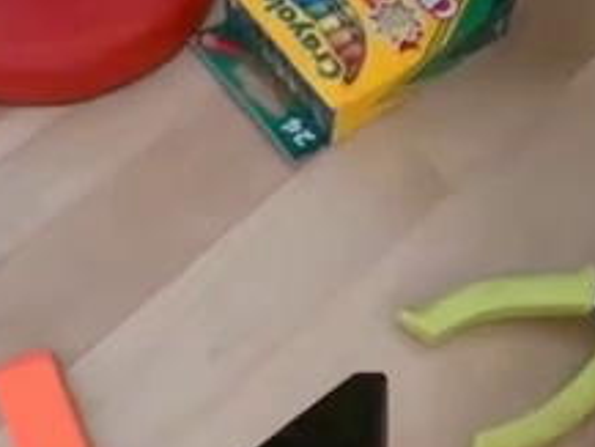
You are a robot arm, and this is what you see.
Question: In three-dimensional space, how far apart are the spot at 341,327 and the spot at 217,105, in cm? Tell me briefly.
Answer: The distance from the spot at 341,327 to the spot at 217,105 is 10.5 cm.

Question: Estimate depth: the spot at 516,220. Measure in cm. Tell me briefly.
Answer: The camera is separated from the spot at 516,220 by 35.3 cm.

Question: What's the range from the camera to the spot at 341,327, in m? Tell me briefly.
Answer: Relative to the camera, the spot at 341,327 sits at a depth of 0.334 m.

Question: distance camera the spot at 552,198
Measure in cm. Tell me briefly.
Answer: The z-distance from the camera to the spot at 552,198 is 35.8 cm.

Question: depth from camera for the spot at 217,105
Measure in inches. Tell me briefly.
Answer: In this image, the depth of the spot at 217,105 is roughly 14.5 in.

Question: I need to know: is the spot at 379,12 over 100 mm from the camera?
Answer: Yes.

